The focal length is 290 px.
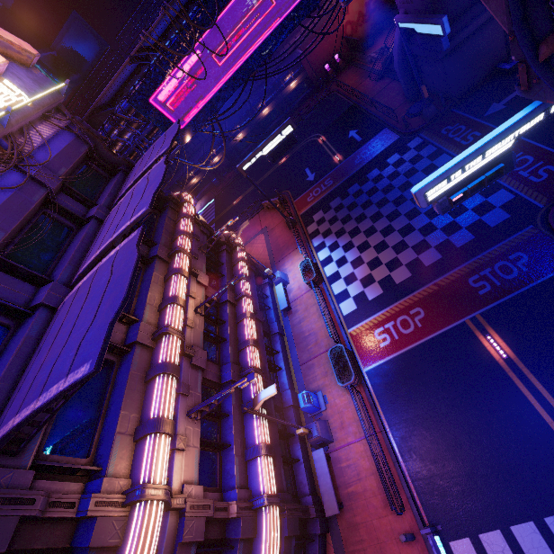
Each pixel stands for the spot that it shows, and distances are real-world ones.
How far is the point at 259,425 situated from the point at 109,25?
56297 mm

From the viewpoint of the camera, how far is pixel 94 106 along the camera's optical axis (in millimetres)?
15390

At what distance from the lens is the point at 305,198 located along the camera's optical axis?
27.9 meters

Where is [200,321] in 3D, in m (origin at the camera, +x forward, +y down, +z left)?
(13.77, 2.13, 3.66)

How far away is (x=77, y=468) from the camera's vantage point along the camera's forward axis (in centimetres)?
714

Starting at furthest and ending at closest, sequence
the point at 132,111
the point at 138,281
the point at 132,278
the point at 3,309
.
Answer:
1. the point at 132,111
2. the point at 138,281
3. the point at 3,309
4. the point at 132,278

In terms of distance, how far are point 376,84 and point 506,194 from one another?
22081 millimetres

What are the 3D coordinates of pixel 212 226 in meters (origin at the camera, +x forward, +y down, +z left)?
(39.29, -6.90, 8.71)

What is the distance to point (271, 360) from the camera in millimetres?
18270

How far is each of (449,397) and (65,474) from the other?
13594 millimetres

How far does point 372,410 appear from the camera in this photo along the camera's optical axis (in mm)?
13720

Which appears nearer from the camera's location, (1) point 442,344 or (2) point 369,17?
(1) point 442,344

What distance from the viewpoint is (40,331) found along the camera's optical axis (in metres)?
8.08

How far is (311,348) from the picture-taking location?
17.9m

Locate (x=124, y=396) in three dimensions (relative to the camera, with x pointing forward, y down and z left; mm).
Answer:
(8899, 3670, 4686)

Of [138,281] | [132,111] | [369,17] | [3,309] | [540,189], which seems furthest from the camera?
[369,17]

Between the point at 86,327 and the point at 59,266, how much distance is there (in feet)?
19.8

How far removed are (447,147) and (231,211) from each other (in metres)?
25.2

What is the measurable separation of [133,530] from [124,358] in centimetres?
493

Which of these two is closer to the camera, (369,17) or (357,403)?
(357,403)

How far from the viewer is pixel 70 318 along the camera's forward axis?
21.8 ft

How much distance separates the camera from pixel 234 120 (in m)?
37.6

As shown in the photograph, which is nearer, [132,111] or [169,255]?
[169,255]
